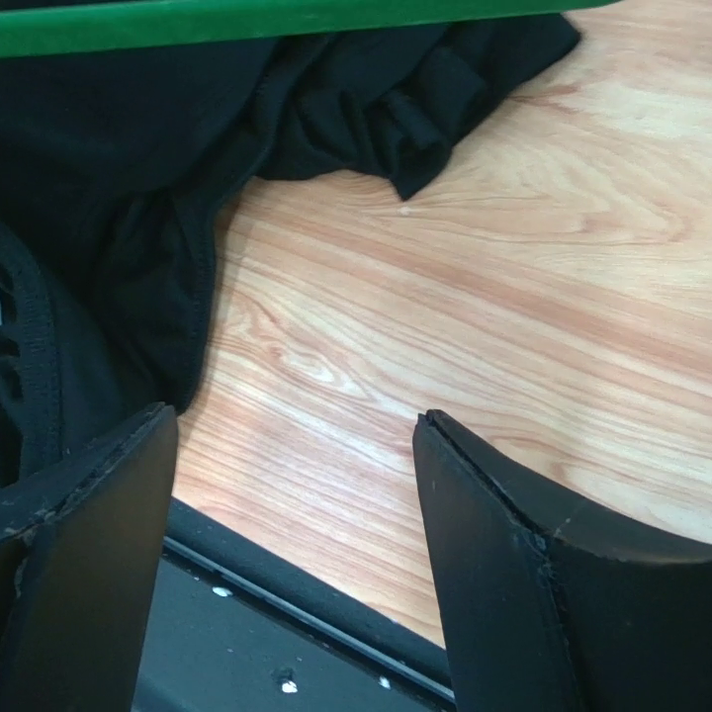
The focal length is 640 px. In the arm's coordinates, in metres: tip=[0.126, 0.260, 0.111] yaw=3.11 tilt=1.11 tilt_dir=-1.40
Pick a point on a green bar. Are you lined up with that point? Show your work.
Green bar: pixel (155, 31)
Spot straight below the gripper: (397, 445)
Error right in the picture: about -0.027 m
Error up in the picture: about 0.098 m
Picture right, in the arm's axes = (cos(yaw), sin(yaw)) = (cos(3.11), sin(3.11)) = (-1.000, 0.032)
Picture up, in the arm's axes = (-sin(yaw), cos(yaw)) = (-0.032, -1.000)
Move = error right * picture right + error up * picture up = -0.027 * (-1.000, 0.032) + 0.098 * (-0.032, -1.000) = (0.024, -0.099) m
New position = tip + move = (0.126, 0.260) + (0.024, -0.099) = (0.150, 0.161) m
Distance to move = sqrt(0.024^2 + (-0.099)^2) = 0.102 m
Lined up (within 0.02 m)? 0.102 >= 0.02, so no
